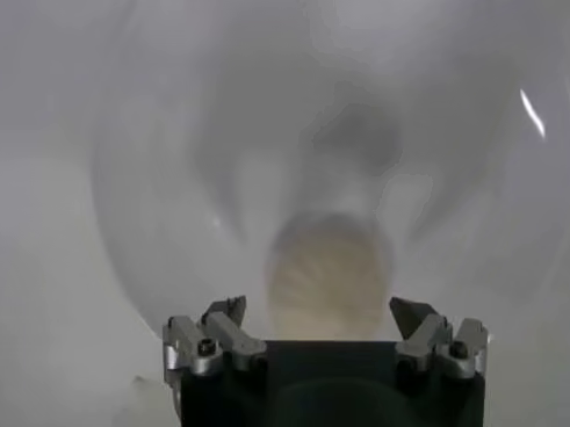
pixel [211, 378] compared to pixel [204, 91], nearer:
pixel [211, 378]
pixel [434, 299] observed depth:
28 cm
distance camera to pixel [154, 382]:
29 cm
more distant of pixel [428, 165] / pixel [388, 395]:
pixel [428, 165]
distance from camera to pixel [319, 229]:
27 cm
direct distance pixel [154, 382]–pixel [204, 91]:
21 cm
